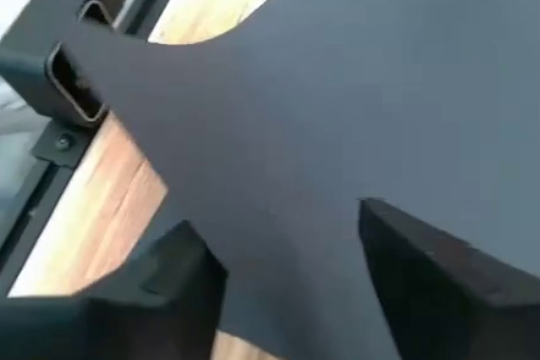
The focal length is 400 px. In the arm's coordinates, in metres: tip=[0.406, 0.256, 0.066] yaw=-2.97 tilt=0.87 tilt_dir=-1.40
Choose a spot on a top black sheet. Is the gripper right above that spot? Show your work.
Top black sheet: pixel (387, 86)
Going straight down, the gripper lands at: (288, 269)
Offset right in the image: about 0.055 m
Offset up in the image: about 0.093 m
Image right, in the arm's axes = (cos(yaw), sin(yaw)) = (cos(-2.97), sin(-2.97)) = (-0.985, -0.171)
Image up, in the arm's axes = (-sin(yaw), cos(yaw)) = (0.171, -0.985)
Move = offset right * image right + offset up * image up = 0.055 * (-0.985, -0.171) + 0.093 * (0.171, -0.985) = (-0.038, -0.101) m
Goal = tip + move = (0.406, 0.256) + (-0.038, -0.101) = (0.368, 0.155) m
Distance to move = sqrt((-0.038)^2 + (-0.101)^2) = 0.108 m
Lined up (within 0.02 m)? 0.108 >= 0.02, so no
